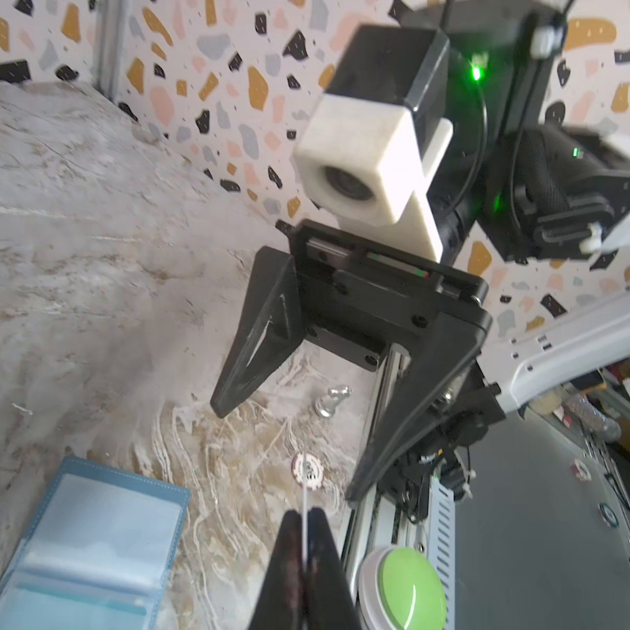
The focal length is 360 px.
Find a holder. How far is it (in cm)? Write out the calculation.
Position in the image: (100, 545)
Opposite edges: (20, 541), (167, 583)
Apparent span = √((167 - 20)² + (583 - 541)²) = 153 px
Real span ≈ 10.6 cm
Distance from the camera = focal length · real span / apparent span = 360 · 10.6 / 153 = 24.9 cm
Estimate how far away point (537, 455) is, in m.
0.653
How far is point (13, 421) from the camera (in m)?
0.289
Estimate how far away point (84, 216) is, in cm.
45.5
